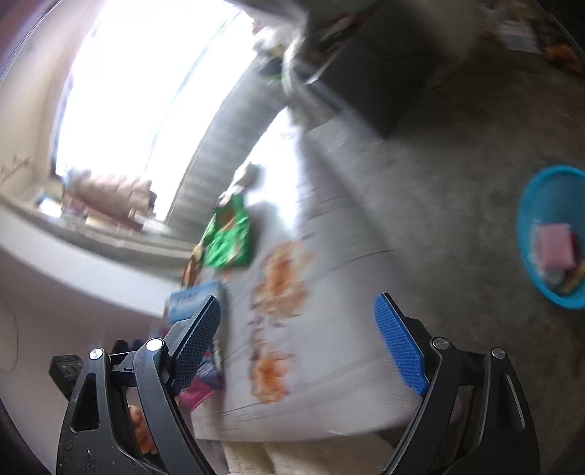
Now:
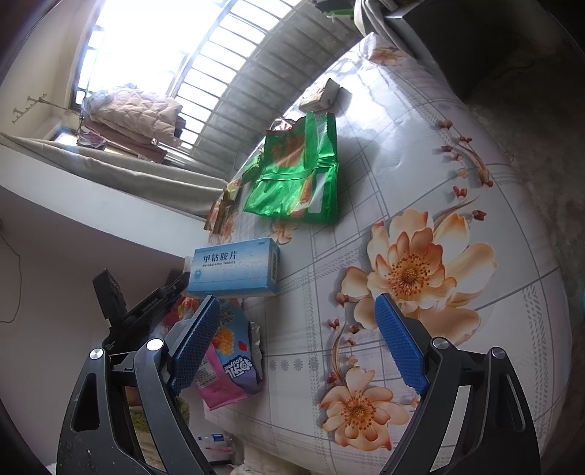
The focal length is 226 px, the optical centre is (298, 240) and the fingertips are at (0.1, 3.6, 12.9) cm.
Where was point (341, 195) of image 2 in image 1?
[254, 243]
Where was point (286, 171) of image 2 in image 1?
[228, 234]
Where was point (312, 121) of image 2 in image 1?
[239, 196]
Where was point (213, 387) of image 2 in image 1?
[191, 389]
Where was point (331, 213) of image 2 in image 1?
[247, 256]
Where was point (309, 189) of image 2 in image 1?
[237, 243]
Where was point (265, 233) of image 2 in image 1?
[218, 278]
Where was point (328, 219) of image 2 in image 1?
[246, 260]
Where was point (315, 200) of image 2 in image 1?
[239, 250]
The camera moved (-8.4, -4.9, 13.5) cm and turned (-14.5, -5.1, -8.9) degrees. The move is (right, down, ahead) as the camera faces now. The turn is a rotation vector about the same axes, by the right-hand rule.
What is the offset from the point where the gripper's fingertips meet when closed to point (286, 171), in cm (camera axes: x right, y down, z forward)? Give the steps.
Match in image 1: (228, 234)
Lens distortion: too large to triangulate
Depth by eye ≈ 35.1 cm
Right of the camera ≈ -1.9 cm
Down from the camera ≈ -11.1 cm
Offset = (right, down, depth) - fingertips = (-1.9, -11.1, 35.1) - (0.1, 3.6, 12.9) = (-2.0, -14.7, 22.2) cm
If I closed now, would that point be between the fingertips? no
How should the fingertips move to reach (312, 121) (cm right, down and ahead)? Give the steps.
Match in image 1: (239, 196)
Lens distortion: too large to triangulate
Depth by eye ≈ 27.3 cm
Right of the camera ≈ 1.9 cm
Down from the camera ≈ -16.1 cm
Offset = (right, down, depth) - fingertips = (1.9, -16.1, 27.3) - (0.1, 3.6, 12.9) = (1.8, -19.7, 14.4) cm
If I closed now, would that point be between the fingertips? no
